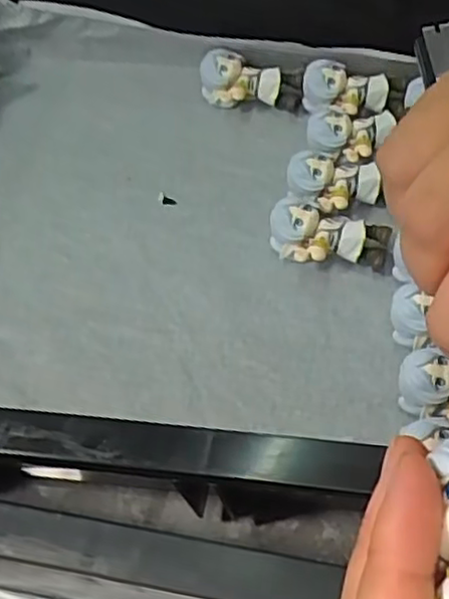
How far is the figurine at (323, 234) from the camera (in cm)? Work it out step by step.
Endpoints: (269, 222), (387, 258)
Real size ≈ 6.5 cm
Apparent size = √((387 − 269)² + (258 − 222)²) = 123 px
Focal length ≈ 690 px
Distance = focal length × real size / apparent size = 690 × 6.5 / 123 = 36.5 cm
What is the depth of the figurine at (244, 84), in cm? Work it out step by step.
Endpoints: (200, 77), (301, 82)
Real size ≈ 6.3 cm
Apparent size = √((301 − 200)² + (82 − 77)²) = 101 px
Distance = focal length × real size / apparent size = 690 × 6.3 / 101 = 43.0 cm
